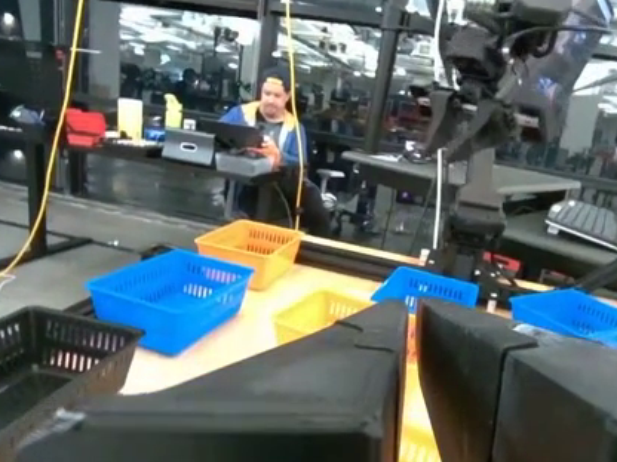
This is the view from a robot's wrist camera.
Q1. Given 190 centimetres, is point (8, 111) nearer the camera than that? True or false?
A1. False.

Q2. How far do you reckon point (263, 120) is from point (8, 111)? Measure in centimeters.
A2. 114

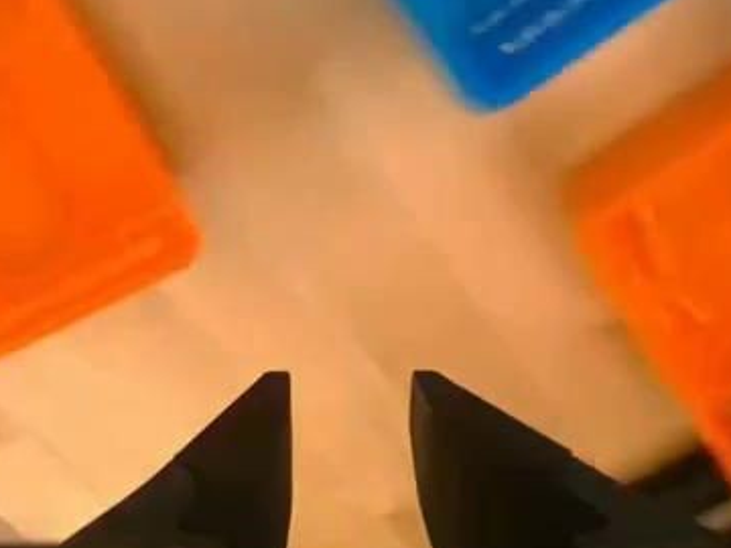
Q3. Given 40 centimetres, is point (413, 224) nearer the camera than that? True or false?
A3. True.

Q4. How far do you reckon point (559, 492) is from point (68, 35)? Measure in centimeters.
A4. 21

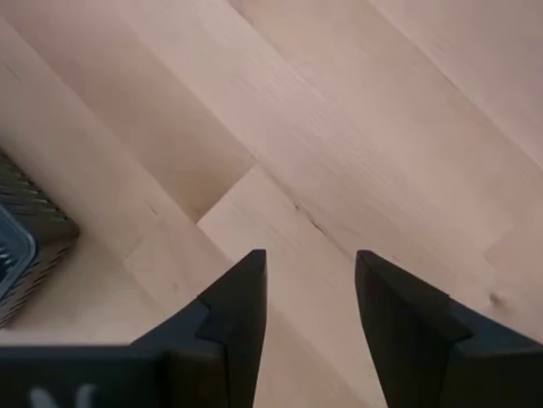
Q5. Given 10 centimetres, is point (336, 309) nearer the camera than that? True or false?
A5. False.

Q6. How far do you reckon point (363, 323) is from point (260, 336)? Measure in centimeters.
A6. 3

